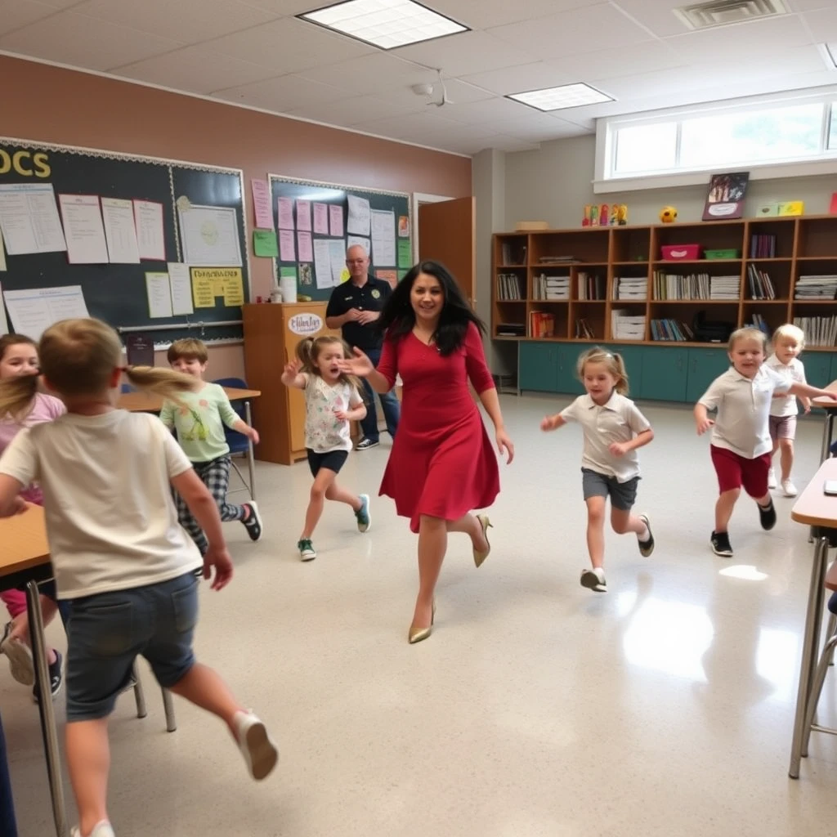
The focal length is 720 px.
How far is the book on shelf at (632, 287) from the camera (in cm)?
736.3
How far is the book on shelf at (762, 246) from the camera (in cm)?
666.8
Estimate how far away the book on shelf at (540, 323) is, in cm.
800.0
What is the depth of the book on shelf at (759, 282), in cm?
668.0
